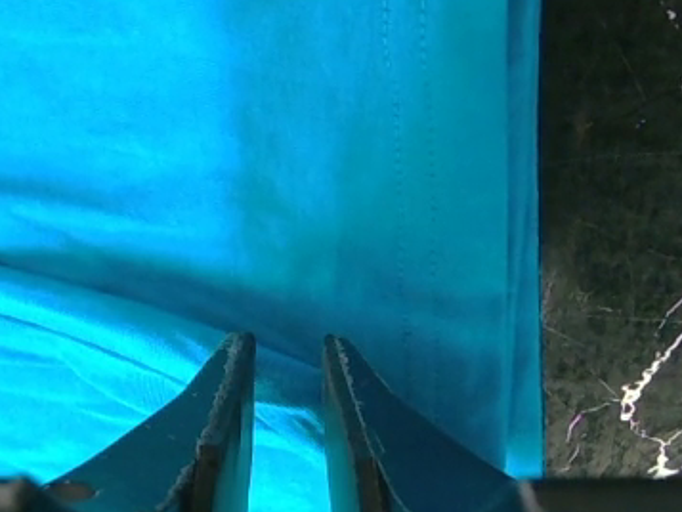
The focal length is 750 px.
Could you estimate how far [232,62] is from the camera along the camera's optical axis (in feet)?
0.466

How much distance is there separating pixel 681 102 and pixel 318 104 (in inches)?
2.52

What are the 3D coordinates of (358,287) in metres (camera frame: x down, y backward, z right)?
(0.007, -0.160, 0.003)

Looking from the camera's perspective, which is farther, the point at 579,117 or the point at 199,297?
the point at 199,297

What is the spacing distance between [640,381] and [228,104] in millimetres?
103

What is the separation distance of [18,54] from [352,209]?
7.6cm

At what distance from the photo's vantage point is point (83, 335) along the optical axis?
178 millimetres

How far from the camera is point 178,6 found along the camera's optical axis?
0.452ft

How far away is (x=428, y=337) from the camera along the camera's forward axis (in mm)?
160

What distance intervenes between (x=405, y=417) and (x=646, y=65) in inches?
2.97

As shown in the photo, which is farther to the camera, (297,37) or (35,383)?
(35,383)

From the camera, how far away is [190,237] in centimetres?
16.4

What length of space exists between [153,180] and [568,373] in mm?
98

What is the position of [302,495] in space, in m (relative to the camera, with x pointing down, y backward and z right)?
(0.063, -0.196, -0.010)

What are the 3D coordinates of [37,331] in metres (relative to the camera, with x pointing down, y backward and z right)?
(0.019, -0.183, -0.076)

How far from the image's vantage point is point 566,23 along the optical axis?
0.130 metres

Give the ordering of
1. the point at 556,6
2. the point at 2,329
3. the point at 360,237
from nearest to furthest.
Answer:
the point at 556,6
the point at 360,237
the point at 2,329

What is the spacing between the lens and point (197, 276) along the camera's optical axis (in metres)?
0.168

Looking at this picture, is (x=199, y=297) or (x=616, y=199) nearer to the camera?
(x=616, y=199)

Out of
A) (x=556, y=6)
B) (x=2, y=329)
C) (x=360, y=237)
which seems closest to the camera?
(x=556, y=6)

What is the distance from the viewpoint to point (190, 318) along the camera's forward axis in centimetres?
17.4

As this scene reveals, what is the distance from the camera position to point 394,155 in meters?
0.144
